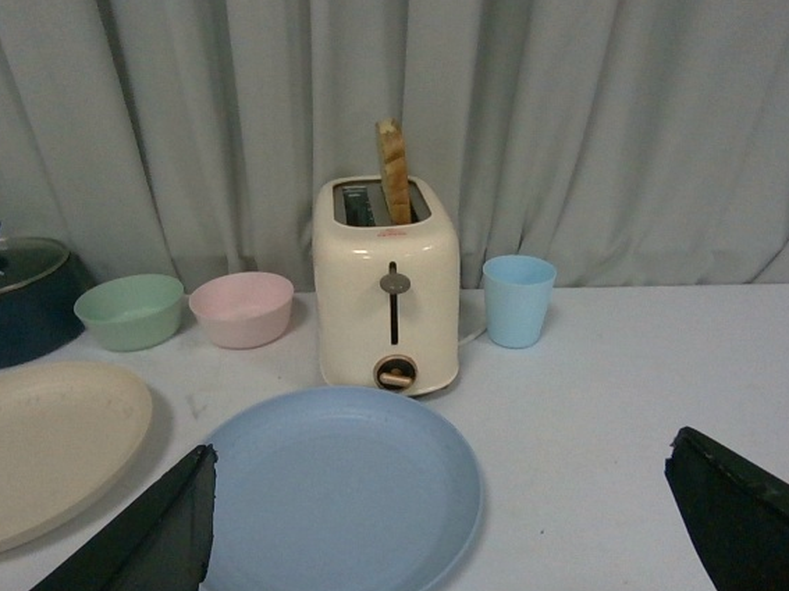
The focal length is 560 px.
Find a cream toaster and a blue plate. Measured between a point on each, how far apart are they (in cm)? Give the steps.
Cream toaster: pixel (388, 278), depth ≈ 44.5 cm
Blue plate: pixel (348, 508), depth ≈ 41.2 cm
Offset in the image plane ≈ 17.6 cm
Depth offset = 44.5 - 41.2 = 3.3 cm
Total distance = sqrt(offset in the image plane^2 + depth offset^2) = sqrt(17.6^2 + 3.3^2) = 17.9 cm
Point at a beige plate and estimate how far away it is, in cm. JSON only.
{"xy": [29, 442], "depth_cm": 48.7}
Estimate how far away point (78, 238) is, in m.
0.668
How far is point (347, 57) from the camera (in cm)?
56.0
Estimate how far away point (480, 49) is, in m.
0.561
